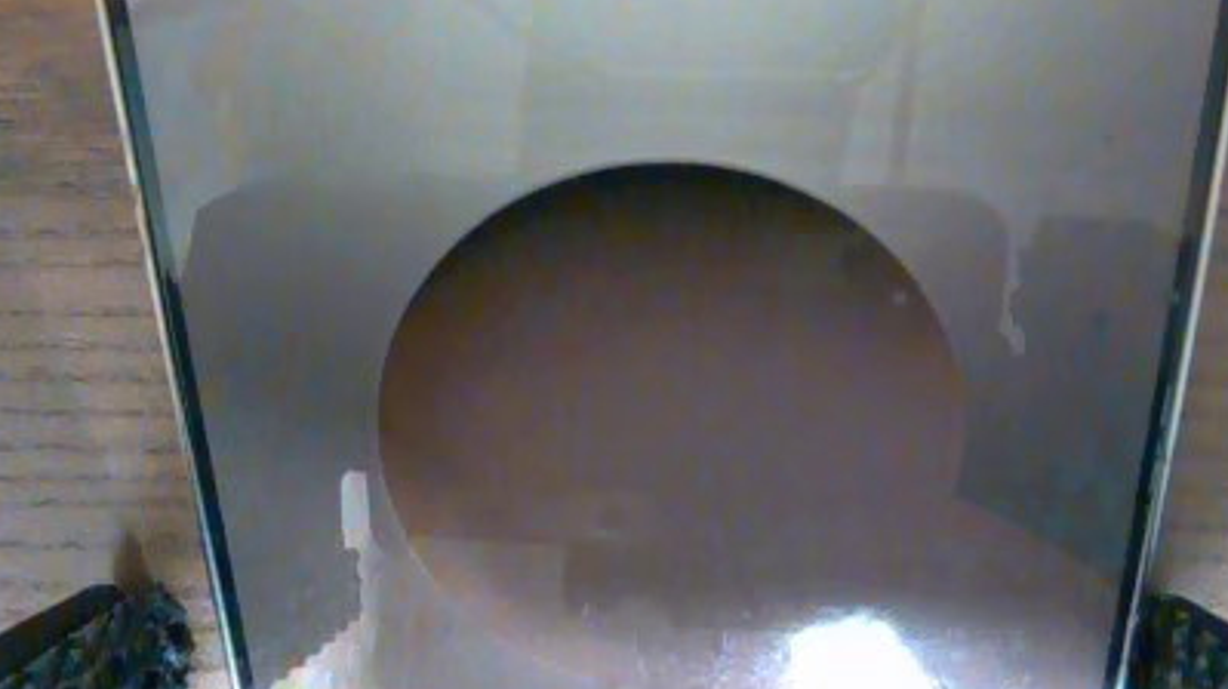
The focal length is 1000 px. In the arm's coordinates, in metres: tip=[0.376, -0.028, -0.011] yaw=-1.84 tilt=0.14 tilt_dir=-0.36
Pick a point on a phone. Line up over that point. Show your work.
Phone: pixel (675, 63)
Spot straight below the gripper: (629, 649)
Gap right in the image ≈ 0.003 m
Gap up in the image ≈ 0.056 m
Image right, in the arm's axes = (cos(yaw), sin(yaw)) = (cos(-1.84), sin(-1.84)) = (-0.266, -0.964)
Image up, in the arm's axes = (-sin(yaw), cos(yaw)) = (0.964, -0.266)
Move = gap right * image right + gap up * image up = 0.003 * (-0.266, -0.964) + 0.056 * (0.964, -0.266) = (0.053, -0.018) m
New position = tip + move = (0.376, -0.028) + (0.053, -0.018) = (0.429, -0.046) m
Distance to move = sqrt(0.053^2 + (-0.018)^2) = 0.056 m
Lined up before moving (within 0.02 m)? 0.056 >= 0.02, so no
